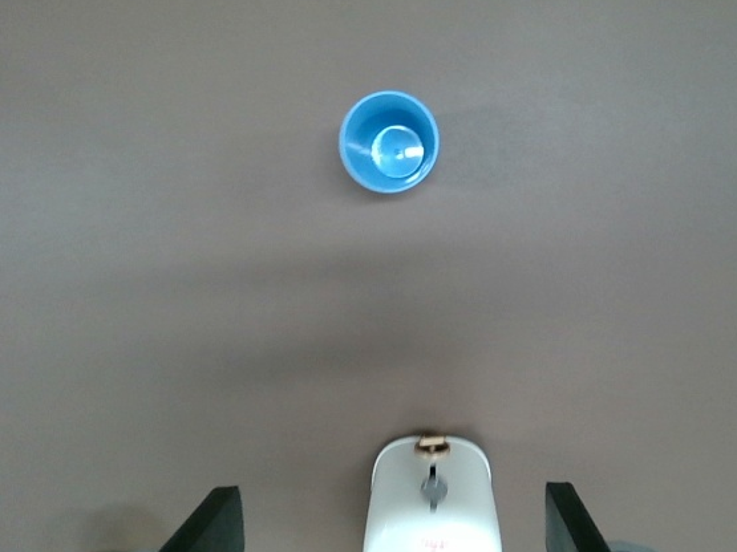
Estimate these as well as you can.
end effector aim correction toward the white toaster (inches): 1 right, then 7 down
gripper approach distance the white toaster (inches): 11
